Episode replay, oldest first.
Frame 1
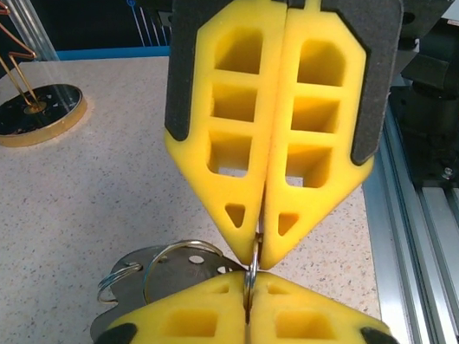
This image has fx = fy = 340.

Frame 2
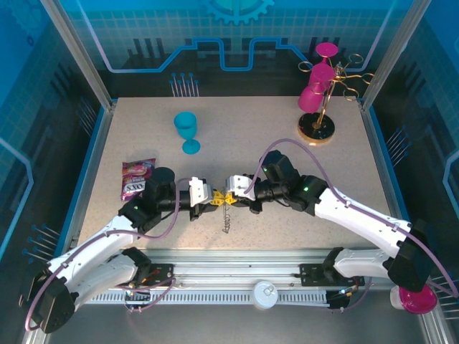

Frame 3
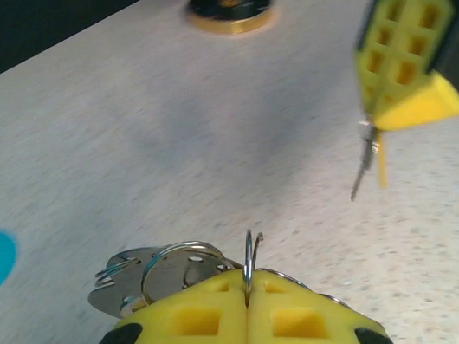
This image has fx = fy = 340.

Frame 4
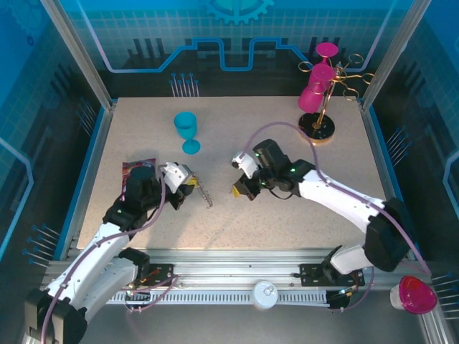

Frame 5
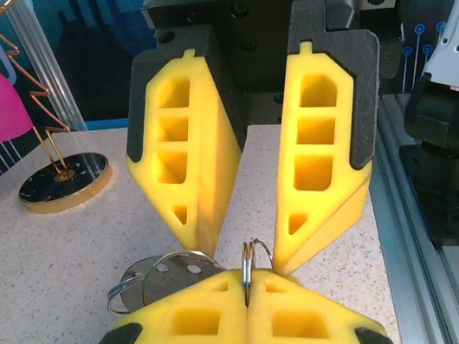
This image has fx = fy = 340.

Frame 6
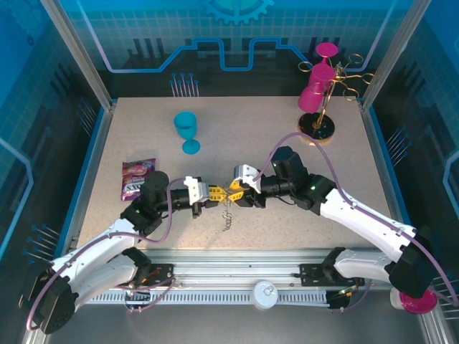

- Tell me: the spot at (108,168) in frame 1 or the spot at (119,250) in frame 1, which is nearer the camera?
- Closer: the spot at (119,250) in frame 1
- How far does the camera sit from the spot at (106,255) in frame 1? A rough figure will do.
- It's roughly 14 inches from the lens.
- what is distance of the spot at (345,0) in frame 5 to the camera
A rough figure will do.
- Its depth is about 4 inches.
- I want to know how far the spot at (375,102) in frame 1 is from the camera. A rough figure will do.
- I'd say 3 inches.
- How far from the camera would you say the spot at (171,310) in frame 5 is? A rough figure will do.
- Around 3 inches.
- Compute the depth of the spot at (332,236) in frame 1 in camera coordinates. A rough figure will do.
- The spot at (332,236) in frame 1 sits about 13 inches away.
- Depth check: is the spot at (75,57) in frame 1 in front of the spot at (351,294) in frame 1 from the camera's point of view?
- no
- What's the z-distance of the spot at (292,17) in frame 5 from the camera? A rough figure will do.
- About 4 inches from the camera.
